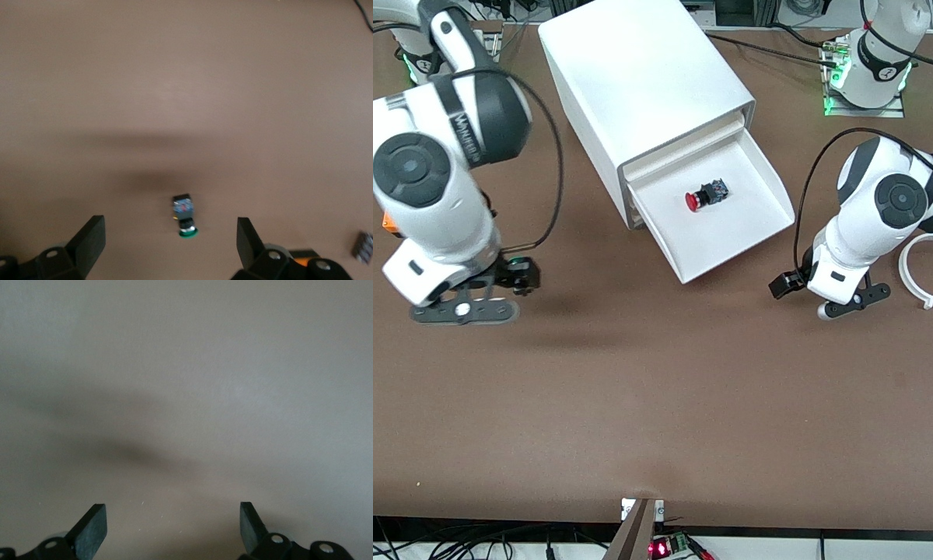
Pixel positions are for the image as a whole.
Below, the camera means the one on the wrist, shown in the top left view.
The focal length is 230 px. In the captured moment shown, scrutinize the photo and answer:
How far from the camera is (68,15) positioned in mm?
391

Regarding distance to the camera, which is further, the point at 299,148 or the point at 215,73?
the point at 299,148

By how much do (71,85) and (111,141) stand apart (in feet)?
0.403

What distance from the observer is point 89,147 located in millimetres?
421

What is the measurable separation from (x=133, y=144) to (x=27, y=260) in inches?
11.98

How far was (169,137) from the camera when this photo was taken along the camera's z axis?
43.4cm

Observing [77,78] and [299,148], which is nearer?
[77,78]

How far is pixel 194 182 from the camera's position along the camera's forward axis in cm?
45.0

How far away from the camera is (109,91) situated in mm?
413

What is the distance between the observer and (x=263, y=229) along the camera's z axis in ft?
1.570

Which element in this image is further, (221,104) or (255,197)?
(255,197)

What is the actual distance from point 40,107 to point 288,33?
48.6 cm

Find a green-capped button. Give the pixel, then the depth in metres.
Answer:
(184, 219), 0.435 metres

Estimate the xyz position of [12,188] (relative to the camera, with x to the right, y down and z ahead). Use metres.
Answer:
(-0.325, 0.089, 0.414)

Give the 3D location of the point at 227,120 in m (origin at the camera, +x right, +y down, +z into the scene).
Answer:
(0.078, -0.040, 0.442)

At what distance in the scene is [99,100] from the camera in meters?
0.413

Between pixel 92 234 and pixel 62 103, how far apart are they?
1.141 feet

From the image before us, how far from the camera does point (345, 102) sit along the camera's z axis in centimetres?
46.4
